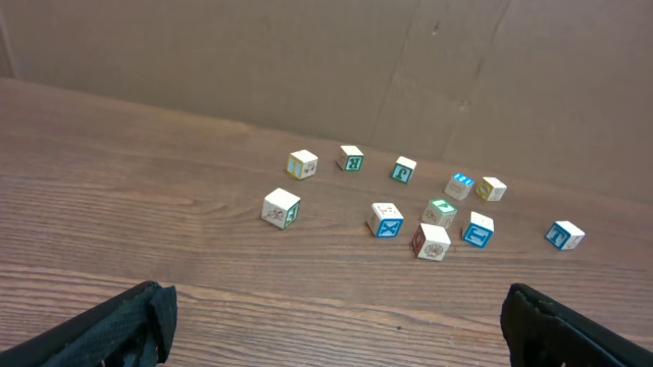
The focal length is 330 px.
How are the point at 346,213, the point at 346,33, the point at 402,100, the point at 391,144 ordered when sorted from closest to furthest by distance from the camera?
the point at 346,213 < the point at 346,33 < the point at 402,100 < the point at 391,144

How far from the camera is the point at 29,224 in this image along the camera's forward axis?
0.296 metres

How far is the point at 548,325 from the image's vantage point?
74 millimetres

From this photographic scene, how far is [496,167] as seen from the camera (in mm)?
679

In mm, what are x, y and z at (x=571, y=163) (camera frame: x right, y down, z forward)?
(506, -45, 681)

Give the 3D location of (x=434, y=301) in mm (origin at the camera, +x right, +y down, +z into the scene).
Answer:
(107, 117, 332)

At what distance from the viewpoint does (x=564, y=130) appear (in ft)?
2.106

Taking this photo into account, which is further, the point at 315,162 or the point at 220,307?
the point at 315,162

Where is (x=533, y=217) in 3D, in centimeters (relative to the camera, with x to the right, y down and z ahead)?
(33.8, 5.3, 54.2)

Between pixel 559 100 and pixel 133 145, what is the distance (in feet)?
2.371

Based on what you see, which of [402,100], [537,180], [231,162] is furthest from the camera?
[537,180]

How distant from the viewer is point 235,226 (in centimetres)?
35.7

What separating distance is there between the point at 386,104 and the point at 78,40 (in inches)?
21.05

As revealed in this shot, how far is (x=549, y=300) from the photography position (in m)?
0.077

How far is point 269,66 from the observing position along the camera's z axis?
0.568 meters

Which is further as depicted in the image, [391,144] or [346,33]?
[391,144]

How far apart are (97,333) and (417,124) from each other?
2.022 feet

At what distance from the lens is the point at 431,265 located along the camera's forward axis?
37.9 cm

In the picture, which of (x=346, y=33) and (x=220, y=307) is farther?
(x=346, y=33)

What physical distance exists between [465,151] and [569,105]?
20.2 cm

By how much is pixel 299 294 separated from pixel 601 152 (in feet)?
2.329

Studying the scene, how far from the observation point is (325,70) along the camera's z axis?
1.879ft

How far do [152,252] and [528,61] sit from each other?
640 mm
